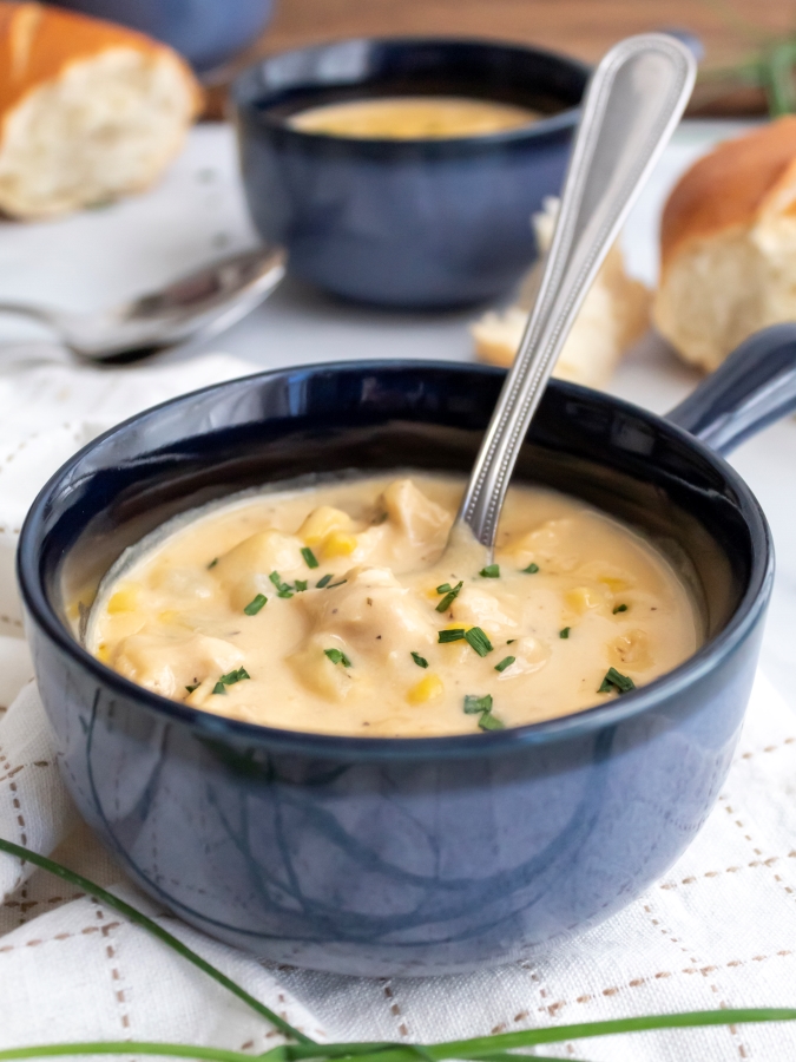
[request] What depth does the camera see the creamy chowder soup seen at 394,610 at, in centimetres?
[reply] 37.3
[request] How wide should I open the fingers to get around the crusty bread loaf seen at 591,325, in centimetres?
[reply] 5.2
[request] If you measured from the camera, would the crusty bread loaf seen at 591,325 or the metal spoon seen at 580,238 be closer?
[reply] metal spoon
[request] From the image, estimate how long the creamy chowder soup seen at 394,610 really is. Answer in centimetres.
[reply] 11.7
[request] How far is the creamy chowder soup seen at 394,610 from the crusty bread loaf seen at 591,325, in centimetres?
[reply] 20.1
